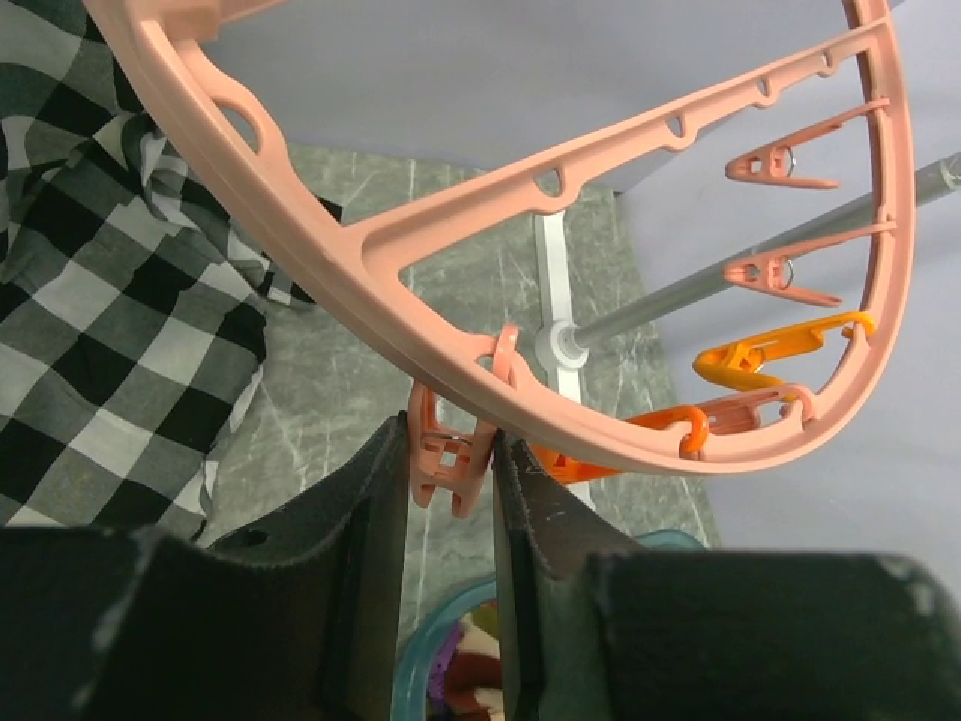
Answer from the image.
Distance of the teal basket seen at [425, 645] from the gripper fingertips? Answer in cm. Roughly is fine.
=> I'd put it at 30 centimetres.
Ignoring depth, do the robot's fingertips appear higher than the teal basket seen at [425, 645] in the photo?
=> Yes.
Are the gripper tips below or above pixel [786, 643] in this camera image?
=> In the camera image, the gripper tips are above pixel [786, 643].
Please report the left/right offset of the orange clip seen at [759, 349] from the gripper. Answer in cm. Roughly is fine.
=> Just about 12 centimetres to the right.
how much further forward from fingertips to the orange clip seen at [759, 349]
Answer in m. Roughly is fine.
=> Around 0.07 metres forward.
